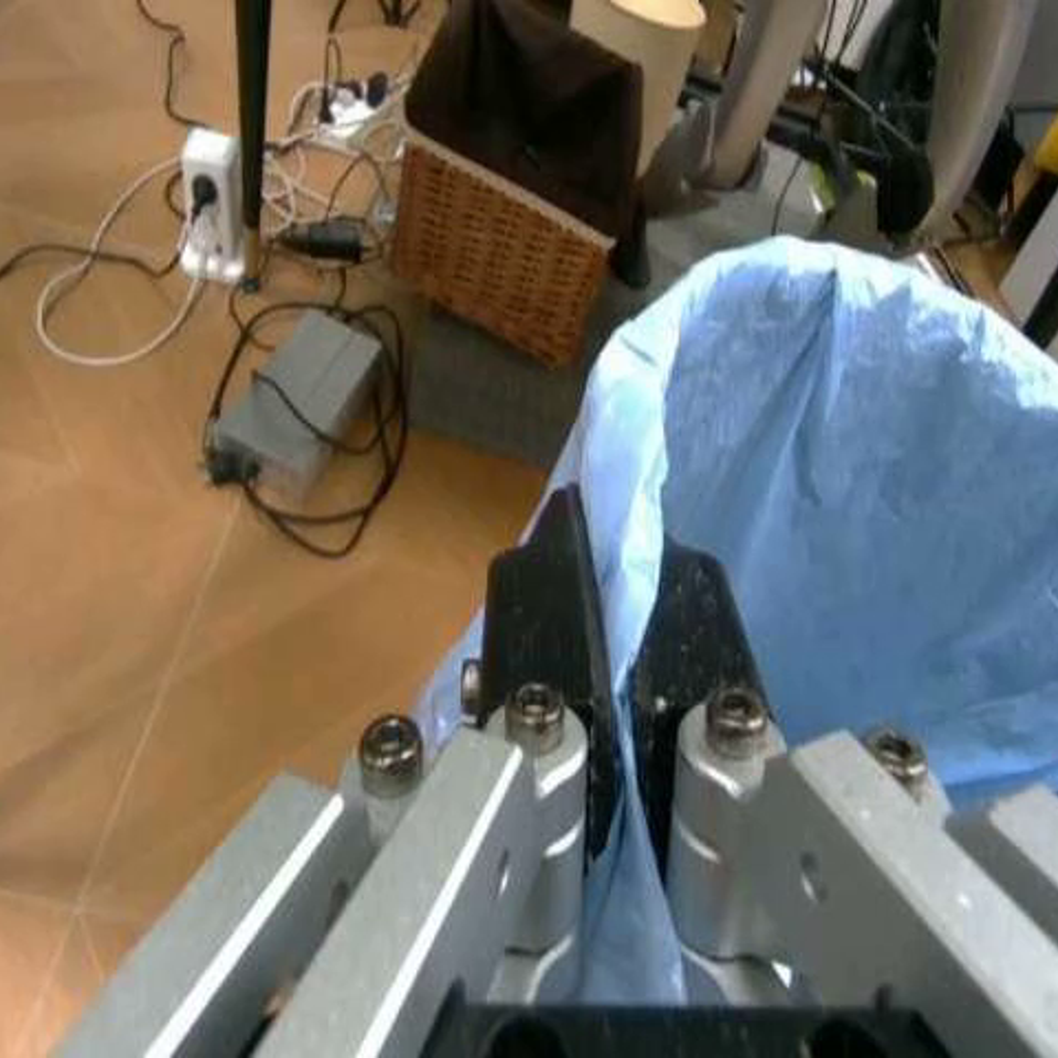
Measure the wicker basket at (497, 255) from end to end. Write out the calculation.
Actual size ~ 27.8 cm
Opposite edges: (400, 201), (590, 307)
Size in pixels = sqrt((590 - 400)**2 + (307 - 201)**2) = 218 px
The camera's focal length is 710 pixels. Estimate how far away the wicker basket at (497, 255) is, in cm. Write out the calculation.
Depth = focal length * actual size / size in pixels = 710 * 27.8 / 218 = 90.5 cm
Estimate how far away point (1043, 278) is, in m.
1.738
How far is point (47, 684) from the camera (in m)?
0.742
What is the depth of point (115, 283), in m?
1.077
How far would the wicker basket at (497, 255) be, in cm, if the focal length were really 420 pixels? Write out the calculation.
Depth = focal length * actual size / size in pixels = 420 * 27.8 / 218 = 53.6 cm
